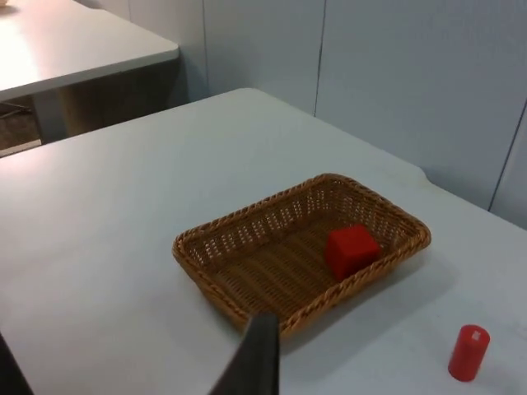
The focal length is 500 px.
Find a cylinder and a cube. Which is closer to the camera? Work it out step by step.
Cylinder: at (468, 353), depth: about 51.1 cm
Cube: at (352, 251), depth: about 60.8 cm
Compare the depths: 51.1 < 60.8
Closer: cylinder
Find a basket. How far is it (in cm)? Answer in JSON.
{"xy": [248, 217], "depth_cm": 67.2}
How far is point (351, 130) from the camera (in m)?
1.019
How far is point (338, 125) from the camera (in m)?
1.041
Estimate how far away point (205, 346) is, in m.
0.560
